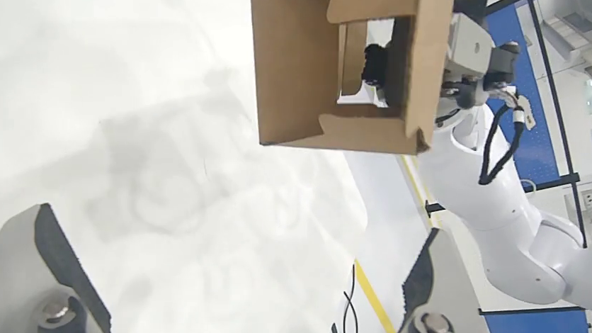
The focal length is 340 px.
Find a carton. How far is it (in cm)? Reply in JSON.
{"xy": [314, 3], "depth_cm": 14.8}
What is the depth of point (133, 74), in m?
0.303
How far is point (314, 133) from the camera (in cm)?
17.9
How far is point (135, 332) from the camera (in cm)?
25.8
